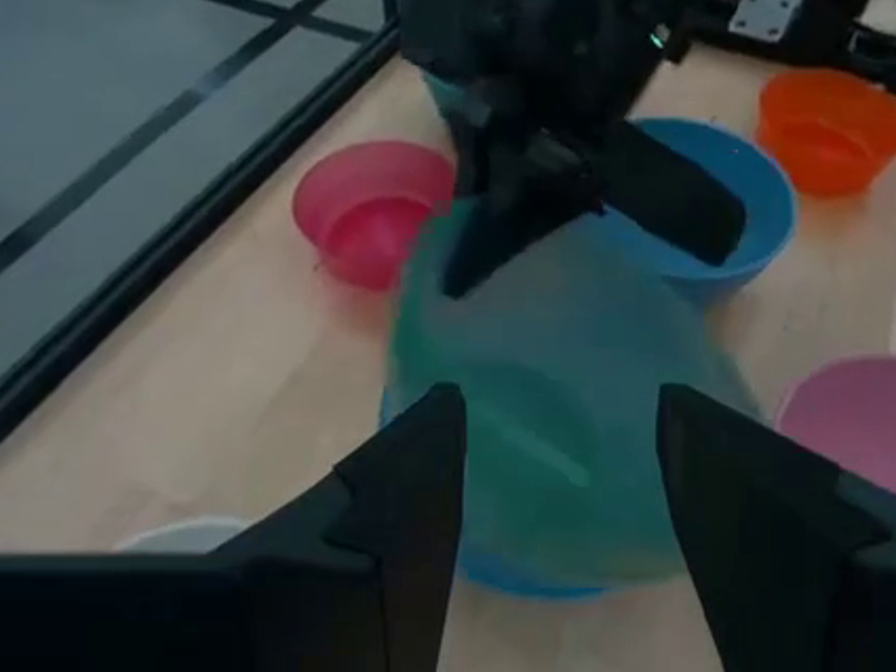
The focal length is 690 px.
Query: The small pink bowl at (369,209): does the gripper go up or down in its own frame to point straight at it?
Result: Down
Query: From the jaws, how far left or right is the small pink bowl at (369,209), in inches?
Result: Left by 4.6 in
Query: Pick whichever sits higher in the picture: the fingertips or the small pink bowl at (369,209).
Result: The small pink bowl at (369,209)
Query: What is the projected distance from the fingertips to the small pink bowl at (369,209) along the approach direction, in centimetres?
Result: 42.0 cm
